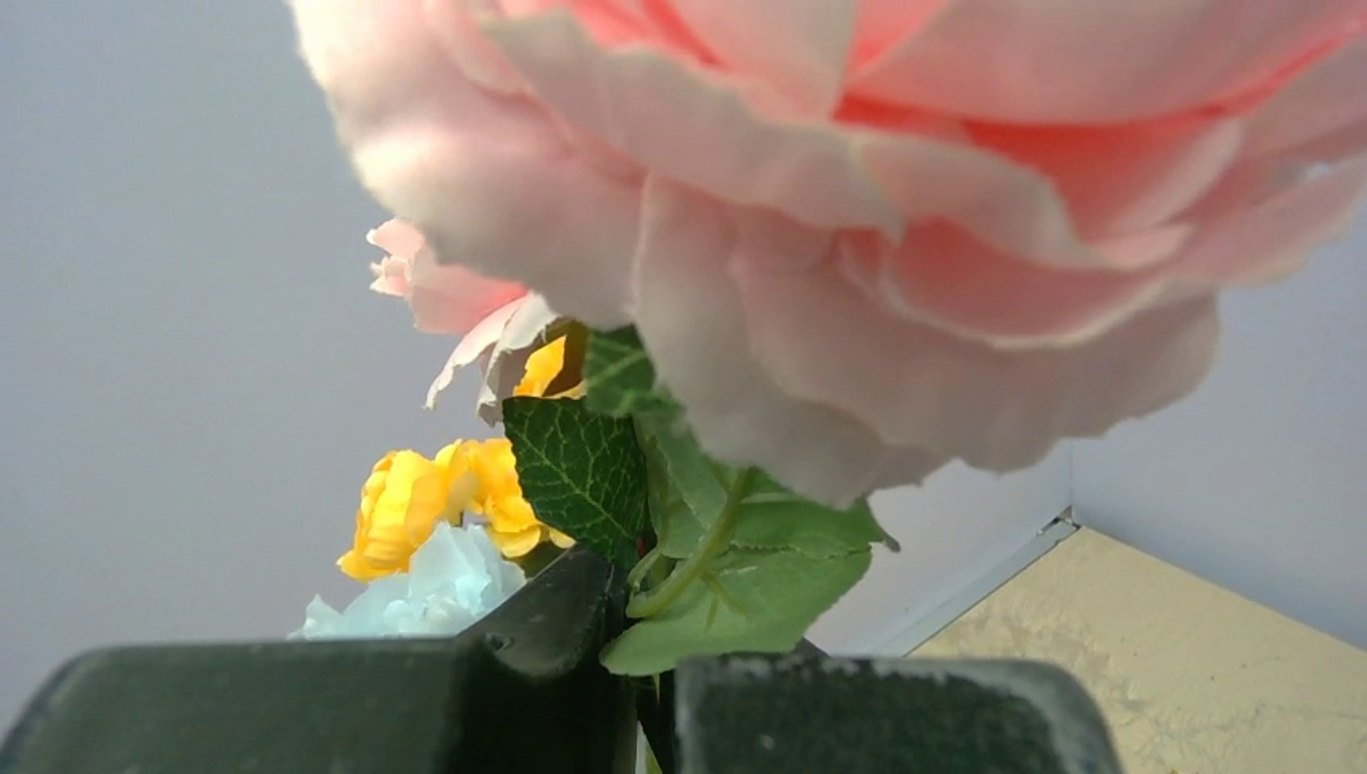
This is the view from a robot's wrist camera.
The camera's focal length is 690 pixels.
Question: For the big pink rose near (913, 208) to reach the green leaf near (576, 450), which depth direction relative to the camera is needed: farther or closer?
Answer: farther

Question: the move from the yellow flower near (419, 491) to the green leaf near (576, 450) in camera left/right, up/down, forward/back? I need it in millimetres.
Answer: 80 right, 26 up and 147 back

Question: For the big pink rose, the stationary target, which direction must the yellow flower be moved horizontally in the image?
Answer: right

